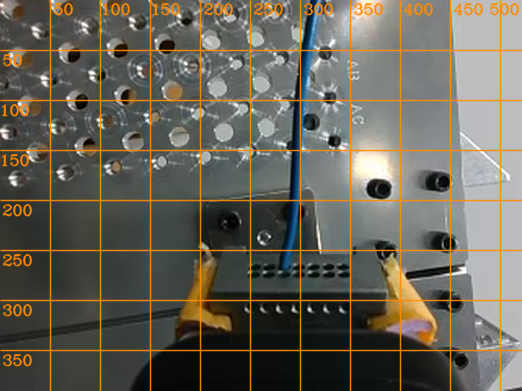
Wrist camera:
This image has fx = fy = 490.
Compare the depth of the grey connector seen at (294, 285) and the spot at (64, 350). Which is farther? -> The spot at (64, 350)
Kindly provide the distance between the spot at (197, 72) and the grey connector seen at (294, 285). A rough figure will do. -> 14 centimeters
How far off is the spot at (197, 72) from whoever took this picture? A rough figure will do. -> 22 centimeters
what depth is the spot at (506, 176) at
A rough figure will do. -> 25 centimeters
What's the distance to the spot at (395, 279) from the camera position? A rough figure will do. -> 12 centimeters
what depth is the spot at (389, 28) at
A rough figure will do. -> 23 centimeters
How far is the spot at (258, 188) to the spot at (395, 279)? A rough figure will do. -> 11 centimeters
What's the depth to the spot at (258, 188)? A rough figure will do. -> 23 centimeters
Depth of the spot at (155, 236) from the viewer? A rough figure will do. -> 23 centimeters
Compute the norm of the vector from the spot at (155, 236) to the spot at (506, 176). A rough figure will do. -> 18 centimeters
